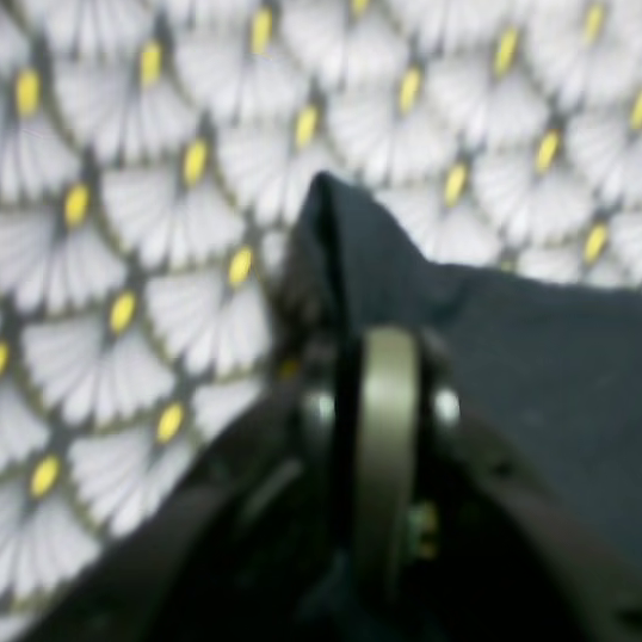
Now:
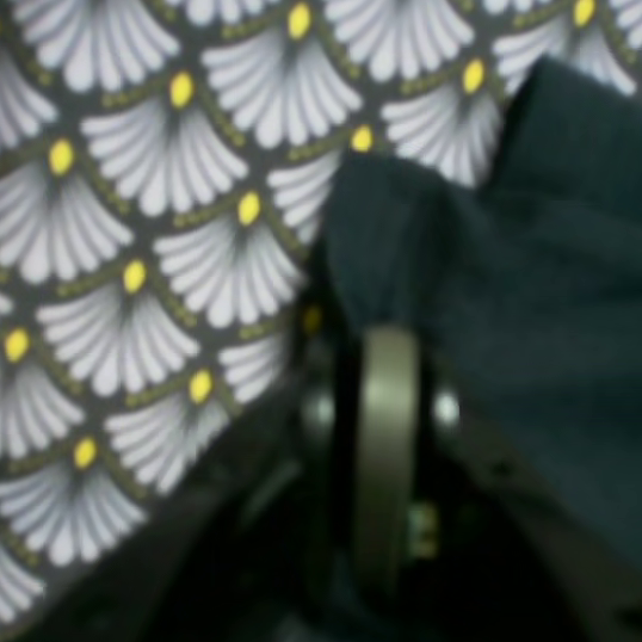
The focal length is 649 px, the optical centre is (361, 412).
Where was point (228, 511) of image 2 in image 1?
on the gripper
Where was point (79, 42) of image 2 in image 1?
out of view
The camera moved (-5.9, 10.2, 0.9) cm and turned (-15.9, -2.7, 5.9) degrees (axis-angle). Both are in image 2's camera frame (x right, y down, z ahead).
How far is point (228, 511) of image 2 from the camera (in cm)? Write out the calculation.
Match in image 1: it moves with the camera, so can't triangulate
Depth ≈ 8.0 cm
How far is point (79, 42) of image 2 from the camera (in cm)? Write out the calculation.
Match in image 1: out of view, so can't triangulate
Depth ≈ 12.8 cm
